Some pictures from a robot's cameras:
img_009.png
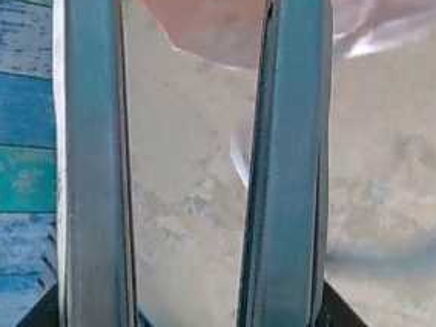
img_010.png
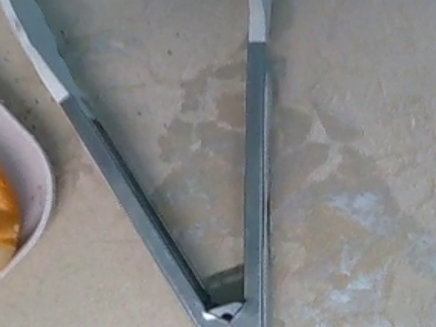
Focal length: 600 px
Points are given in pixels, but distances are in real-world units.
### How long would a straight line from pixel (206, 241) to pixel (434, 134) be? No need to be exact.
0.11 meters

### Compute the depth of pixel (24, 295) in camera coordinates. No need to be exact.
0.27 meters

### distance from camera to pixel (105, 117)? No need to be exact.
0.27 meters

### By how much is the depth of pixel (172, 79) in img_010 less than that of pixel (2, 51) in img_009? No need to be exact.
0.36 meters

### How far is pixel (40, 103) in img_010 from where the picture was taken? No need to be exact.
0.27 meters

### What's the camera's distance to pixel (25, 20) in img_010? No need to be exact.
0.25 meters

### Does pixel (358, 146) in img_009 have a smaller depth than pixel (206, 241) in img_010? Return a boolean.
false

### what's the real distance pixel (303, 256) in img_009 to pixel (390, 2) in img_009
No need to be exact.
0.13 meters

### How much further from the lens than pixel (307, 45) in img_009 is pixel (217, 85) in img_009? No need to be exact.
0.39 meters

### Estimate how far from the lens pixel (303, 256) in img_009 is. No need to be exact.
0.08 meters

